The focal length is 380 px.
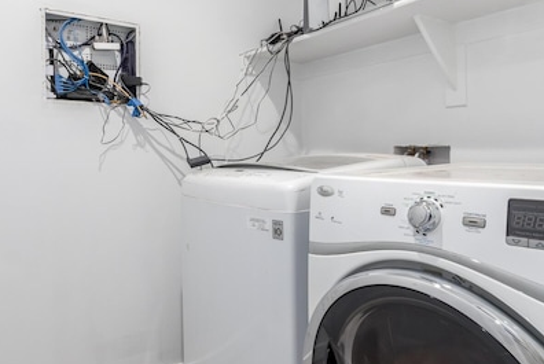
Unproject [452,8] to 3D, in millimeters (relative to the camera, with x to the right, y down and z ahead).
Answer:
(640, -619, 1317)

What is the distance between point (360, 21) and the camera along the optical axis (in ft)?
4.68

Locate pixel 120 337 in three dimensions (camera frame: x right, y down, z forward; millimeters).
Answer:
(-632, 635, 1618)

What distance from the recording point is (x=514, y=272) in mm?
599

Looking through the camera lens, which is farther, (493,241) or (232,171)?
(232,171)

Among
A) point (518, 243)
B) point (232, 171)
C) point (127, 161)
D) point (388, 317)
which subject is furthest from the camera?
point (127, 161)

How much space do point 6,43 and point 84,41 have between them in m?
0.27

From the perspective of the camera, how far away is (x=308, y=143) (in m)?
2.18

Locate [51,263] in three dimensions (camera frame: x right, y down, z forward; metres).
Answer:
(-0.84, 0.30, 1.45)

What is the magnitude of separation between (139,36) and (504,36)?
143 centimetres

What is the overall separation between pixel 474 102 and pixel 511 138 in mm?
191

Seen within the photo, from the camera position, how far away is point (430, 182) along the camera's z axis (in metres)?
0.72

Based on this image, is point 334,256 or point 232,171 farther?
point 232,171

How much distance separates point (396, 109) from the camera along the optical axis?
172 cm

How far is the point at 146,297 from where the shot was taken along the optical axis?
167 cm

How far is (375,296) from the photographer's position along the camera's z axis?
2.57ft

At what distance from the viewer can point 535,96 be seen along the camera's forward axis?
1.29 metres

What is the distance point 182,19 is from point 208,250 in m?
1.09

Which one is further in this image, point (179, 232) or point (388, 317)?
point (179, 232)

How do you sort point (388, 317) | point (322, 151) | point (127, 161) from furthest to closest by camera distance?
point (322, 151)
point (127, 161)
point (388, 317)

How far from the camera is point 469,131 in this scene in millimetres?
1477

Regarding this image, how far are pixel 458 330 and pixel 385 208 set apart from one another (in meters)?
0.24

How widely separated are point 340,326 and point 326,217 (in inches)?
9.3
